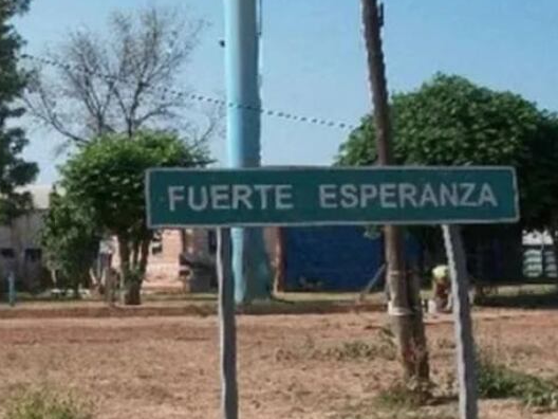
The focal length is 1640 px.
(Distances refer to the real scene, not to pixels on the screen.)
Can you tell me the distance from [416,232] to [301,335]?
14976 mm

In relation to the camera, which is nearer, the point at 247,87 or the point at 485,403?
the point at 485,403

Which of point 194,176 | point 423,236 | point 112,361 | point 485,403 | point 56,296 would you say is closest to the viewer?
point 194,176

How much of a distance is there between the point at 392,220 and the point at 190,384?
1228cm

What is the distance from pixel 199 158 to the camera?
5448 centimetres

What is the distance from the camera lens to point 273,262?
213 feet

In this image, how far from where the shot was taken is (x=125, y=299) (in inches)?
1909

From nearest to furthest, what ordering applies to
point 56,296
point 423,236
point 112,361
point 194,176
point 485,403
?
point 194,176 < point 485,403 < point 112,361 < point 423,236 < point 56,296

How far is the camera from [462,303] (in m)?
9.01

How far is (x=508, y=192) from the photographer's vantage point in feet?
29.5

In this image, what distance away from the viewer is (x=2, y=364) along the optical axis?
78.3 ft

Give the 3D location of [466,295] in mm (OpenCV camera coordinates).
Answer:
(1009, 463, 8985)

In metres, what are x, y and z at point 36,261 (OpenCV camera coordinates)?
(-10.95, 2.37, 73.88)

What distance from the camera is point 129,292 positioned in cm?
4840

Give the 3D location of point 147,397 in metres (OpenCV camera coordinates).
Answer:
(-1.50, 2.14, 18.78)

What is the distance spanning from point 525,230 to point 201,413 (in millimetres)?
34474

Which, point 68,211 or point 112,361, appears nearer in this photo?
point 112,361

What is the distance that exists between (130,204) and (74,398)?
34.5m

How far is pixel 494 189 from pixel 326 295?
163ft

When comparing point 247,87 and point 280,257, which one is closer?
point 247,87

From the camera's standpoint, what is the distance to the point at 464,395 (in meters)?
8.91

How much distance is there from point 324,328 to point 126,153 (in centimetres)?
1767

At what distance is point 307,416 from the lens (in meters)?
17.1
